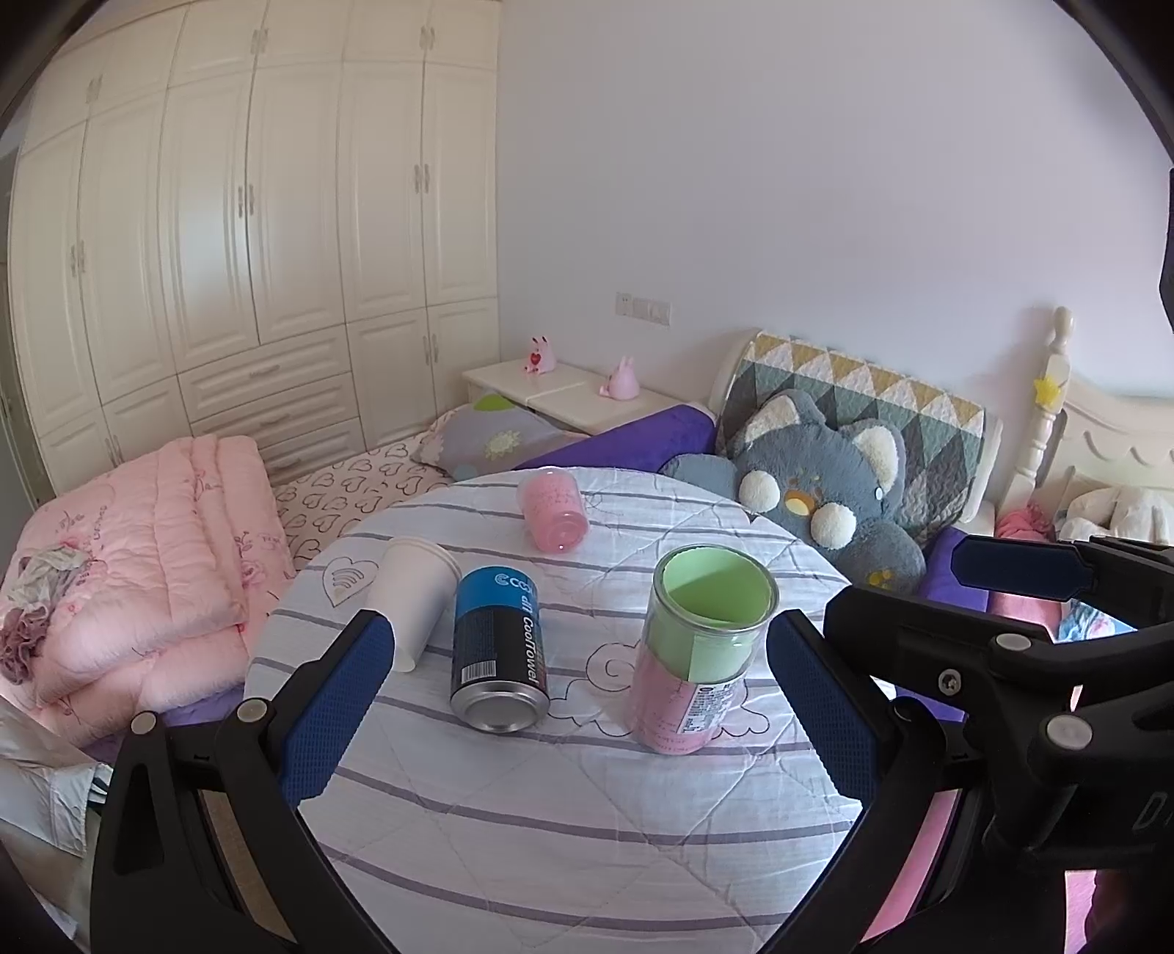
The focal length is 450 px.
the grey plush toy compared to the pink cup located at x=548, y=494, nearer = pink cup
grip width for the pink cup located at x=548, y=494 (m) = 0.06
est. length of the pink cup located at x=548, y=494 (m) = 0.08
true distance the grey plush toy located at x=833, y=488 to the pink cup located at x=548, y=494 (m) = 0.64
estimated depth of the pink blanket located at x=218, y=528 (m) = 0.76
